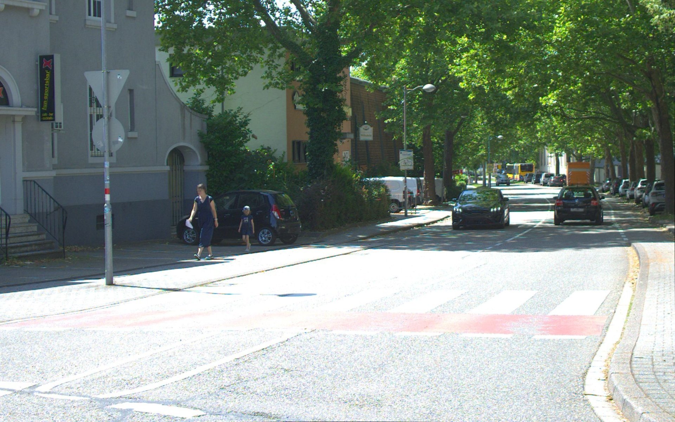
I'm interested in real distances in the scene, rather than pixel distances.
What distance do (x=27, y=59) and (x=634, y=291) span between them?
16.5 m

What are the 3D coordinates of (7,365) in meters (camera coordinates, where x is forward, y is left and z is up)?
(10.86, 2.96, -1.43)

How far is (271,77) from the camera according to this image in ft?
153

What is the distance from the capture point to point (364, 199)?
4165 centimetres

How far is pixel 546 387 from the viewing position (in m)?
9.08

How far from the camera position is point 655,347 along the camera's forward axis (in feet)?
35.6

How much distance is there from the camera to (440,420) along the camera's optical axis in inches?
307

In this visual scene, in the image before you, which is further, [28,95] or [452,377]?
[28,95]

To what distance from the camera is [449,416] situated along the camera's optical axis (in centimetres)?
799

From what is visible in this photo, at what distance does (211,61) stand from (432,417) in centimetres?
3243

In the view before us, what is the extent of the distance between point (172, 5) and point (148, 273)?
17.1 metres

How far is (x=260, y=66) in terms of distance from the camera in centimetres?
4451

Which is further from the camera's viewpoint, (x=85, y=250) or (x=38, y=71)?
(x=85, y=250)

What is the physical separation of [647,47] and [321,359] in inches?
1436

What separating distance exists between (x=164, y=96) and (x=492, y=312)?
2229 centimetres

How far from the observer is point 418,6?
38.2 m

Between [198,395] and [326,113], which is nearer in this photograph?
[198,395]

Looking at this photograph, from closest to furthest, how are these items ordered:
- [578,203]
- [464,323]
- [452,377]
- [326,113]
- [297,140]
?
[452,377] → [464,323] → [326,113] → [578,203] → [297,140]

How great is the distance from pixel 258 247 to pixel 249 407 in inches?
870

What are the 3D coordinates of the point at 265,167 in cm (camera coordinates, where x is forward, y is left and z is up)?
(3744, 217, 121)

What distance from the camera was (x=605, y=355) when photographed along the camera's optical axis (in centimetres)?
1068

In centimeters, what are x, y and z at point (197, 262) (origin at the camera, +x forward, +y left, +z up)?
(2610, 300, -120)

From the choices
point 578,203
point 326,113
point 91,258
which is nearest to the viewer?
point 91,258
